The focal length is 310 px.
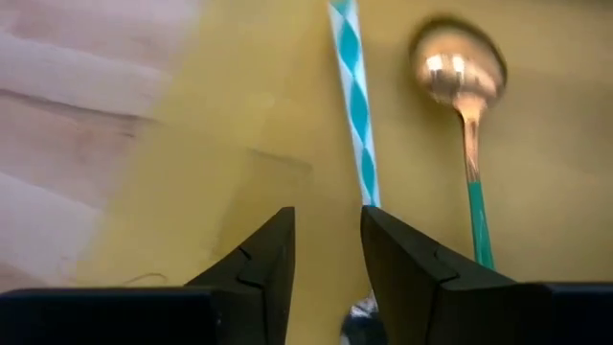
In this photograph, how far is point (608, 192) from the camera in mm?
135

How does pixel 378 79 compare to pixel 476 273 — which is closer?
pixel 476 273

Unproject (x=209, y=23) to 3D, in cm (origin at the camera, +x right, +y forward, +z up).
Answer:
(-5.9, 19.2, 9.2)

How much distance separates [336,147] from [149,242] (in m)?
0.110

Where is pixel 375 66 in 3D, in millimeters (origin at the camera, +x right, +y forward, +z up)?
(38, 166, 56)

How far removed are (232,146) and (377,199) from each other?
0.267ft

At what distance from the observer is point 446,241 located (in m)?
0.140

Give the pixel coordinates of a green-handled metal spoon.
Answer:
(463,96)

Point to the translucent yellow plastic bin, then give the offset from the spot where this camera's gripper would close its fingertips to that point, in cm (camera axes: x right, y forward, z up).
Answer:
[220, 125], offset (-5.7, 6.4, 4.4)

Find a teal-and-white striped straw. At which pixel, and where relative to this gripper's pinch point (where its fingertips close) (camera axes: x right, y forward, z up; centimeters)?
(353, 105), offset (1.4, 4.7, 5.1)

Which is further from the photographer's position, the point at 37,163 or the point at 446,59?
the point at 37,163

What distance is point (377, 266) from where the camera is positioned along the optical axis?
9.9cm

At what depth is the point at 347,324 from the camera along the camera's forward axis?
0.138 meters

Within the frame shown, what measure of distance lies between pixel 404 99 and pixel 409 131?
18 mm

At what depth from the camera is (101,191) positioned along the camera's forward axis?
0.176 meters

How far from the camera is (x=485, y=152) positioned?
0.482 feet

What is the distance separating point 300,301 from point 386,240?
0.073 meters

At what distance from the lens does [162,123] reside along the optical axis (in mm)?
180

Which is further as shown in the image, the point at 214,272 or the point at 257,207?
the point at 257,207

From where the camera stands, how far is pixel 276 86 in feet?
0.567
